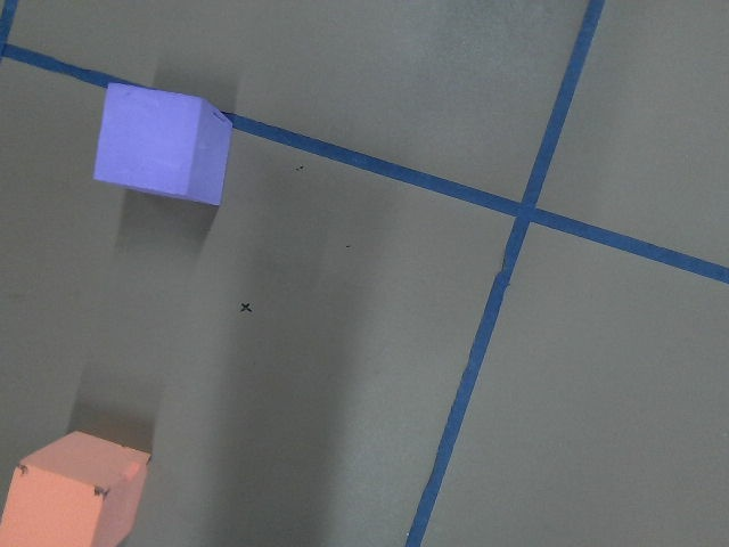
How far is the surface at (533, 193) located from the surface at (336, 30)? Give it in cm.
approx 17.8 centimetres
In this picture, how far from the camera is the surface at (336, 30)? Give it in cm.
I'd estimate 36.8 centimetres.
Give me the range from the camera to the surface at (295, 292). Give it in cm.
I'd estimate 37.4 centimetres.
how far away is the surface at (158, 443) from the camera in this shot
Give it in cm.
38.2 centimetres, roughly.
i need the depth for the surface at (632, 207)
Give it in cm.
The surface at (632, 207) sits about 36.0 centimetres away.
